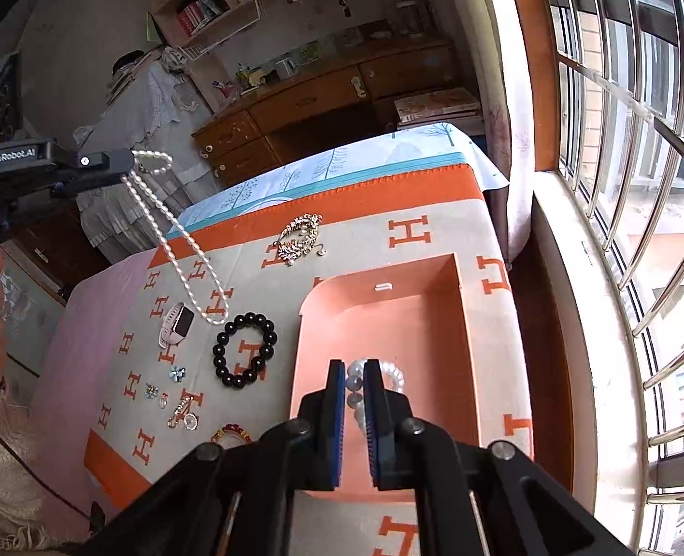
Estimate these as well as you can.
Give me the depth of point (300, 178). Report lengths in millimetres. Answer: 503
Give me the depth of point (248, 310). Report lengths in millimetres. Answer: 347
Give me the depth of point (173, 388). Report lengths in millimetres. Answer: 323
Give me the depth of point (225, 414). Report lengths in millimetres. Answer: 270
Give me the depth of point (414, 272). Report lengths in millimetres. Answer: 240
Give me the depth of point (333, 128). Report lengths in millimetres. Answer: 1197
